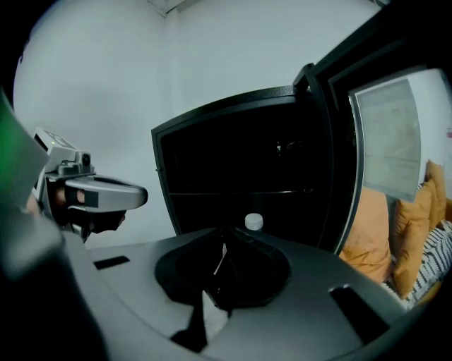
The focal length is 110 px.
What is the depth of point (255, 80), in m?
0.40
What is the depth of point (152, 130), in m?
0.24
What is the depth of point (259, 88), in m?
0.41
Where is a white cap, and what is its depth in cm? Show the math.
Pixel: (253, 222)
Edge pixels: (244, 222), (263, 222)
Apparent size = 263 - 244 = 19 px
Actual size ≈ 4.1 cm
Depth = focal length × actual size / apparent size = 110 × 4.1 / 19 = 23.7 cm
